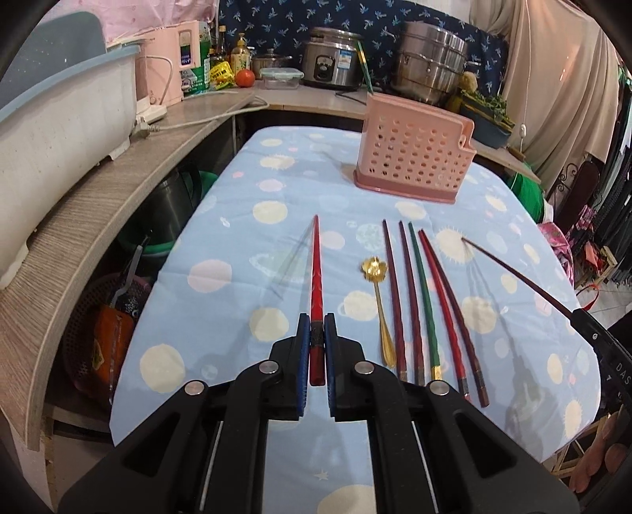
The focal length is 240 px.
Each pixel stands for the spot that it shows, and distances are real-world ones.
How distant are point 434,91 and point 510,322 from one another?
813mm

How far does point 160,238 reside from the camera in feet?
1.526

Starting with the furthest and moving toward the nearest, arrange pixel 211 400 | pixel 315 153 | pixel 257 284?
1. pixel 315 153
2. pixel 257 284
3. pixel 211 400

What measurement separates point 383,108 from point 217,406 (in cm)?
33.9

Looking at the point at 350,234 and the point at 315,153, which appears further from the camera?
the point at 315,153

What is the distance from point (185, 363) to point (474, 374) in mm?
269

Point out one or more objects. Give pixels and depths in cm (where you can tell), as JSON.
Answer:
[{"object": "white tub", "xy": [59, 119]}, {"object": "blue spotted tablecloth", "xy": [221, 237], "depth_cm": 26.8}, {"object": "green chopstick", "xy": [364, 67]}, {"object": "red chopstick", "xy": [316, 285]}, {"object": "pink perforated utensil holder", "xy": [411, 154], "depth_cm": 31.2}, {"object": "wooden counter", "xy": [91, 222]}]

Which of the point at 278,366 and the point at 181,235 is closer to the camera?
the point at 278,366

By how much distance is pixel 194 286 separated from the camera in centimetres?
22.2

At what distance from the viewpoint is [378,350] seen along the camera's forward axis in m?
0.199

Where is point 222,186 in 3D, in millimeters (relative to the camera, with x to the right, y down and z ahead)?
(-143, -105, 337)

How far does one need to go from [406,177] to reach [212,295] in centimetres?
31.6

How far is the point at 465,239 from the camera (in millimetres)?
311

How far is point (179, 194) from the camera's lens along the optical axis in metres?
0.493

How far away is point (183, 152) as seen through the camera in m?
0.295

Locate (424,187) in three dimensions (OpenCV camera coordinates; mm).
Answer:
(172, -111, 352)

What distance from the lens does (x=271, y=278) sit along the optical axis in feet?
0.785

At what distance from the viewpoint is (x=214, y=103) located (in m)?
0.454
